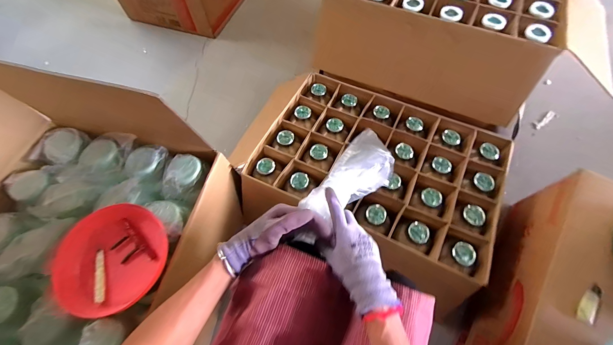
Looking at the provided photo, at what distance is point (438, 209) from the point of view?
758 millimetres

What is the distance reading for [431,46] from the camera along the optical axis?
0.778 metres

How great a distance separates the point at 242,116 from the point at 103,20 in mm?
845

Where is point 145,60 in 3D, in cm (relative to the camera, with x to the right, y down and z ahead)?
(-76.6, -53.1, 125.9)

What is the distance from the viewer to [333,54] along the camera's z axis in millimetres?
871

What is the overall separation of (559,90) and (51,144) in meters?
1.896

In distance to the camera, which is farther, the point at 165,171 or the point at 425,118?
the point at 425,118

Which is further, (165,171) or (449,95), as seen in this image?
(449,95)

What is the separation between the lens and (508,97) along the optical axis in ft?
2.501

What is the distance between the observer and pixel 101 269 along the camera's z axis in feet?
1.871

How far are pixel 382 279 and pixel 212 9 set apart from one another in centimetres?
126.4

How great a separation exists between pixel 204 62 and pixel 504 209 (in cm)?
129.7

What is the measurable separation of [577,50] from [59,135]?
4.901 ft

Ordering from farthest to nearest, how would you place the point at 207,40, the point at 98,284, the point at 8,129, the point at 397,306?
the point at 207,40, the point at 8,129, the point at 98,284, the point at 397,306

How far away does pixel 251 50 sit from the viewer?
1173 mm

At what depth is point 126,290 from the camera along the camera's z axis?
0.561 m

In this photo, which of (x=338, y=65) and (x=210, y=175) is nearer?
(x=210, y=175)

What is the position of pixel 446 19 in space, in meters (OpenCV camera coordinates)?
(0.396, -0.431, 0.748)

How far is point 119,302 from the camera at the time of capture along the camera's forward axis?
552mm

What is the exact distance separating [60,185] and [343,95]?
32.35 inches

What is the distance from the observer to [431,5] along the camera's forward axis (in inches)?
30.98

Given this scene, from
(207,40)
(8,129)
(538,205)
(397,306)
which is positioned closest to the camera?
(397,306)

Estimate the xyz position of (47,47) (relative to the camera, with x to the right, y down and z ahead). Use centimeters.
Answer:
(-106.9, -51.5, 109.4)
